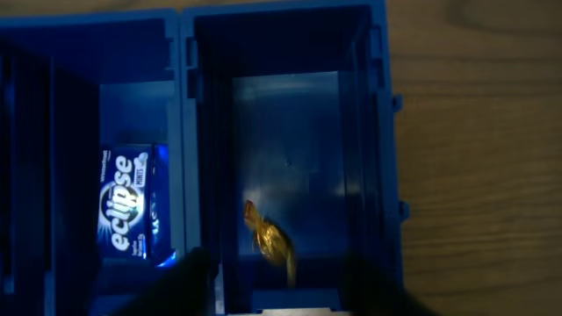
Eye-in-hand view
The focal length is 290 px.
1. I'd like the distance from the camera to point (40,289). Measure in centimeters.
Approx. 16.2 cm.
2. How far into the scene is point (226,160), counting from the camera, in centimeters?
Approx. 18.8 cm.
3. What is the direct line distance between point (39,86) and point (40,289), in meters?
Approx. 0.116 m.
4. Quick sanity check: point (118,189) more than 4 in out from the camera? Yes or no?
Yes.
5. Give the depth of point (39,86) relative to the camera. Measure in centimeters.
Approx. 16.6 cm.
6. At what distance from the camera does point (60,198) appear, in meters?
Approx. 0.173 m.
